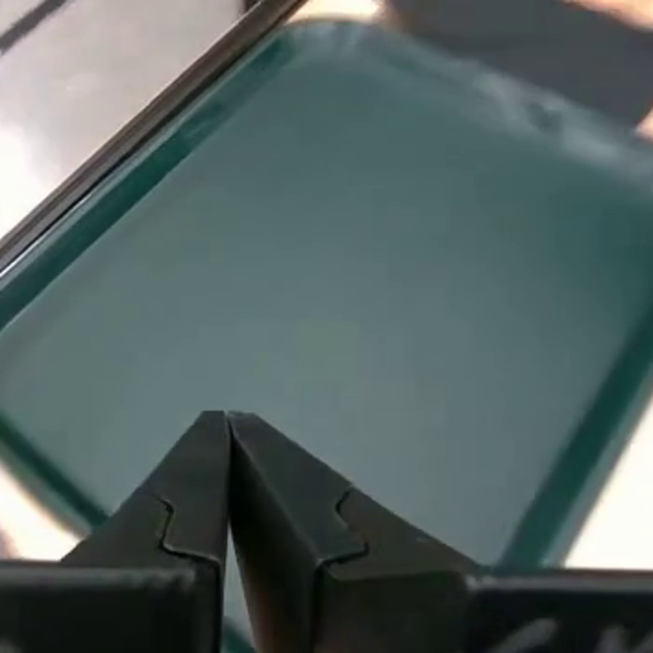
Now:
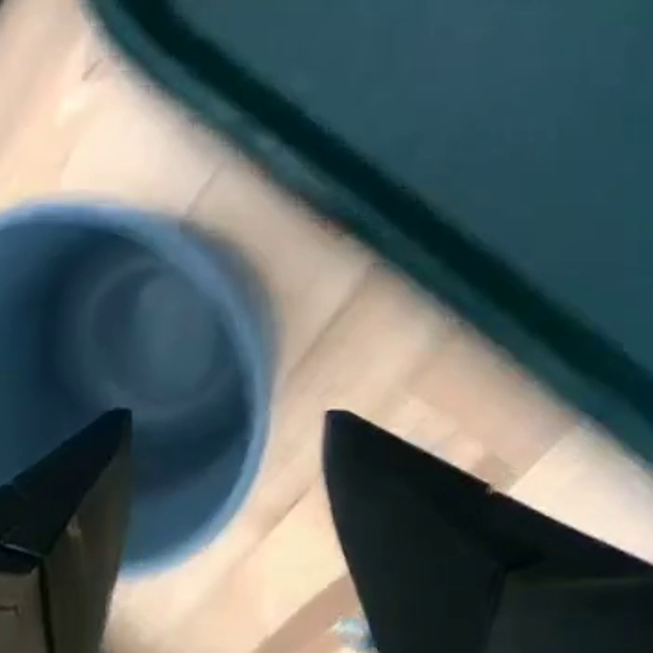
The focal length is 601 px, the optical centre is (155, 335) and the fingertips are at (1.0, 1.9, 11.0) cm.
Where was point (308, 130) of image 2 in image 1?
[37, 459]
